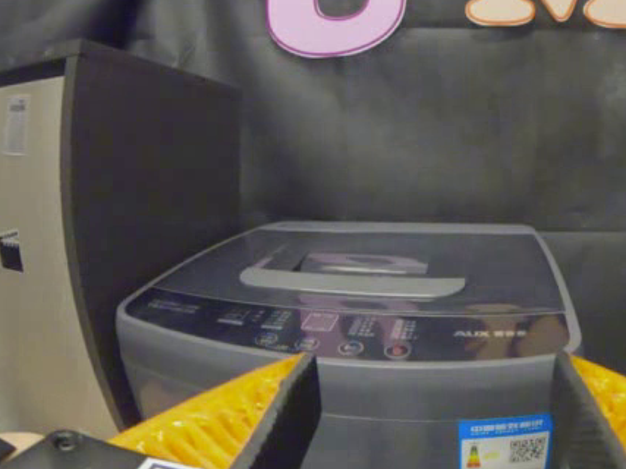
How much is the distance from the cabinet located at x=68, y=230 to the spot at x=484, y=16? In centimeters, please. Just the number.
64.7

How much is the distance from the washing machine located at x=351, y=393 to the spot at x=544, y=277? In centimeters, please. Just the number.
21.4

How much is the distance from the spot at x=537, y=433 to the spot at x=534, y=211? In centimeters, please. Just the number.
49.7

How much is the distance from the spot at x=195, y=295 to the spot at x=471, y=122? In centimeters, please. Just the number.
50.3

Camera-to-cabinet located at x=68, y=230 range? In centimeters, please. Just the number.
34.9

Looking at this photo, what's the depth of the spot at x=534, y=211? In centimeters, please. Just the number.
68.4

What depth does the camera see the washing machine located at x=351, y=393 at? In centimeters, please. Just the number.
29.8

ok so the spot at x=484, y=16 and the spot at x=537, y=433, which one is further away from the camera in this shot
spot at x=484, y=16

